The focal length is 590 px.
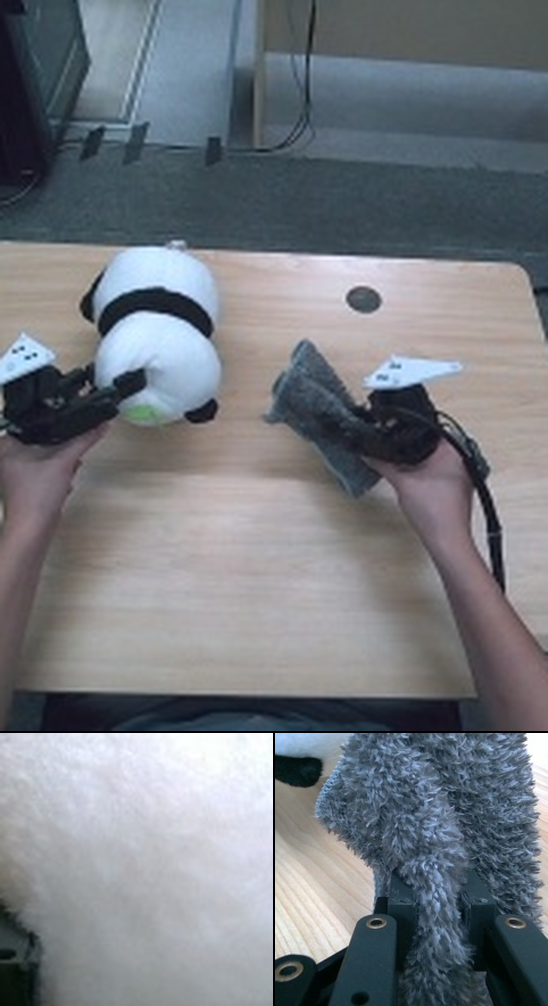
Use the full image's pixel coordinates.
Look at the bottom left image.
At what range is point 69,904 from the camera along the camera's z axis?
8.2cm

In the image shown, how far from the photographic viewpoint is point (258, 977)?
0.080 metres

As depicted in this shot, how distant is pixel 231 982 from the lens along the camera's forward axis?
7.9 centimetres

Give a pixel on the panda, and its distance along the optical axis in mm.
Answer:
(144, 850), 80 mm

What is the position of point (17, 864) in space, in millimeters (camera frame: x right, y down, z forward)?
(-17, -1, 82)

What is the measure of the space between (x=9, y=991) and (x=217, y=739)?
45 millimetres

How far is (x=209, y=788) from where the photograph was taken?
0.270 ft

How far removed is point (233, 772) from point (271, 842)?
1.1cm

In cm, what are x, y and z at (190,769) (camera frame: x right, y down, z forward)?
(0.7, -1.4, 8.3)

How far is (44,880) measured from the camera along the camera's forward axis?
82 mm

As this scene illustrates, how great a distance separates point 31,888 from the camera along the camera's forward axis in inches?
3.24

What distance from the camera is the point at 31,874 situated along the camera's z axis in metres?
0.082

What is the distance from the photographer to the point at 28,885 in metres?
0.082
